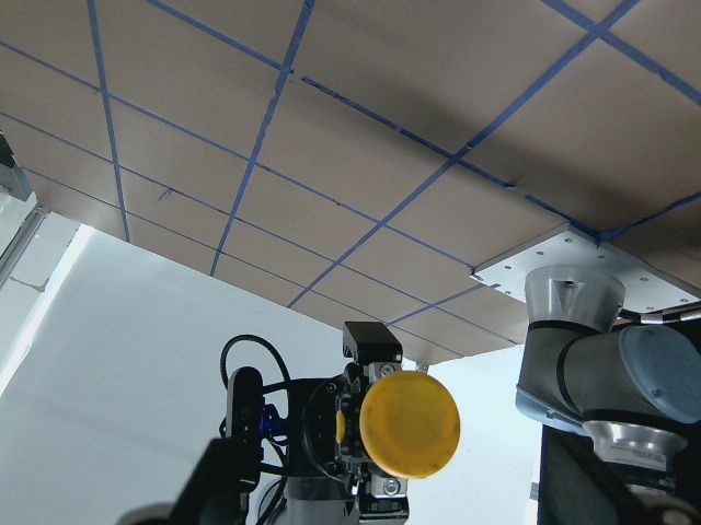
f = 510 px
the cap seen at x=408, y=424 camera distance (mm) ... 228
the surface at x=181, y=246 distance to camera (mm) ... 1291
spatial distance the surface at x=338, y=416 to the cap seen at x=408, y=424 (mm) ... 102
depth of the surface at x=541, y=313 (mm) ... 791
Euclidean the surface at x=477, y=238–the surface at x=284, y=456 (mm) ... 524
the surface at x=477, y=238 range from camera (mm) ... 821
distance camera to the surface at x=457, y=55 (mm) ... 510
